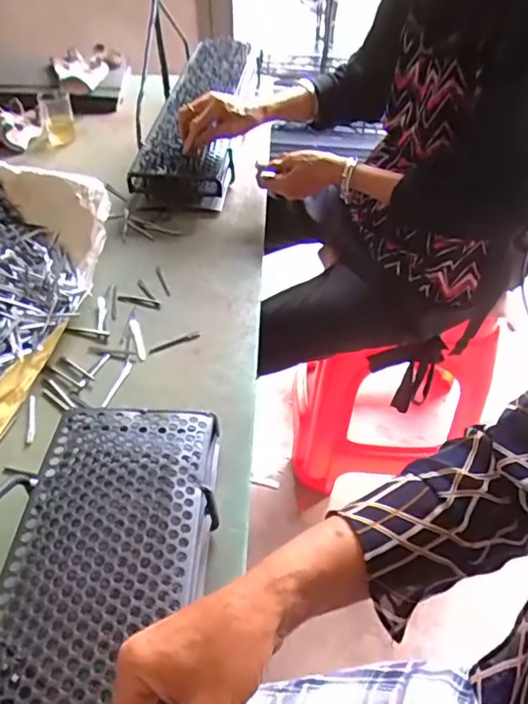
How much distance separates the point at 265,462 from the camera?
128.9cm

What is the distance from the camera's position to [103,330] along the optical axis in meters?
0.727

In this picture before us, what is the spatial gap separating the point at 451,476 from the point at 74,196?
69.5 cm

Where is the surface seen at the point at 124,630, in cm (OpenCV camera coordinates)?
(-9.7, 19.4, 38.9)

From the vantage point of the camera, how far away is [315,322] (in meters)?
0.884

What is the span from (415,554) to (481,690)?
0.133 m

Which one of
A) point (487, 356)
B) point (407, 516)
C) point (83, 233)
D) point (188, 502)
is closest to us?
point (407, 516)

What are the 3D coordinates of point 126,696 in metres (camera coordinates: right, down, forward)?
(-0.072, 0.180, 0.293)

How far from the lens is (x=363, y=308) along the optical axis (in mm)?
874

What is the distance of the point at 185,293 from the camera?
0.774 m

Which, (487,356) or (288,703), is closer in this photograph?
(288,703)

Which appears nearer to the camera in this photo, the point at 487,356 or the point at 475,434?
the point at 475,434

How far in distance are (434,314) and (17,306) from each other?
59.1 centimetres

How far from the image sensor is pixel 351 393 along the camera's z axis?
1.091m

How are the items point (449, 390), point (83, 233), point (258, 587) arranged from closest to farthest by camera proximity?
point (258, 587) < point (83, 233) < point (449, 390)

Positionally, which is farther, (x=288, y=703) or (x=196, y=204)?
(x=196, y=204)

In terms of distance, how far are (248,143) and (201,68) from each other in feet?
0.975

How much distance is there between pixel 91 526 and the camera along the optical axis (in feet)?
1.450

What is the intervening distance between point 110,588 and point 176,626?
4.75 inches

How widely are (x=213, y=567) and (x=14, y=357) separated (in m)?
0.313

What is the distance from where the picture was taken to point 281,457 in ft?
4.265

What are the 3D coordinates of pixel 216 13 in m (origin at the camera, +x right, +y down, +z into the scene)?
(-0.177, -1.251, 2.066)

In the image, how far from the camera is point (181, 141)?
0.921 meters
